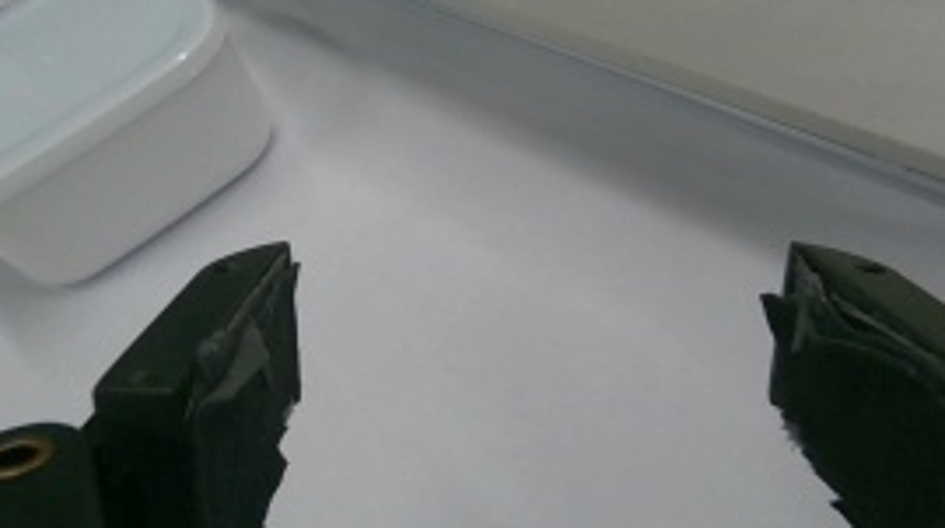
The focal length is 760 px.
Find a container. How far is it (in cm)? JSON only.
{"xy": [64, 96], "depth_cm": 27.1}
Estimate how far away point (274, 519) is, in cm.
22.6
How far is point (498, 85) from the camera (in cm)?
31.3
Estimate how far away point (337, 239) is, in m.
0.29
